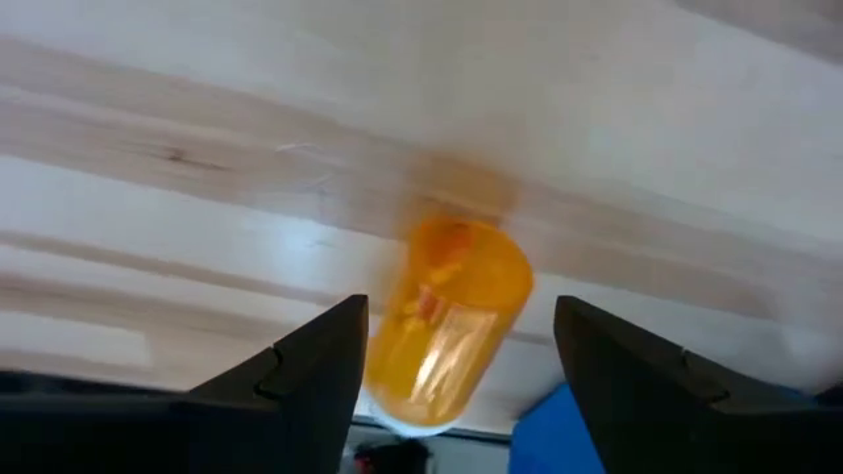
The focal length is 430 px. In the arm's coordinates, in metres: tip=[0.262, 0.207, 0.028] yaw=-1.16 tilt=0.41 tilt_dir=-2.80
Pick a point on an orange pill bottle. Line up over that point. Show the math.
Orange pill bottle: at (448, 323)
Going straight down, the gripper lands at: (462, 272)
Offset right in the picture ≈ -0.004 m
Offset up in the picture ≈ -0.010 m
Picture right, in the arm's axes = (cos(yaw), sin(yaw)) = (cos(-1.16), sin(-1.16)) = (0.399, -0.917)
Picture up, in the arm's axes = (-sin(yaw), cos(yaw)) = (0.917, 0.399)
Move = offset right × picture right + offset up × picture up = -0.004 × (0.399, -0.917) + (-0.010) × (0.917, 0.399) = (-0.011, 0.000) m
New position = tip + move = (0.262, 0.207) + (-0.011, 0.000) = (0.251, 0.207) m
Distance to move = √((-0.011)² + 0.000²) = 0.011 m
Already lined up (within 0.02 m)? 0.011 < 0.02, so yes
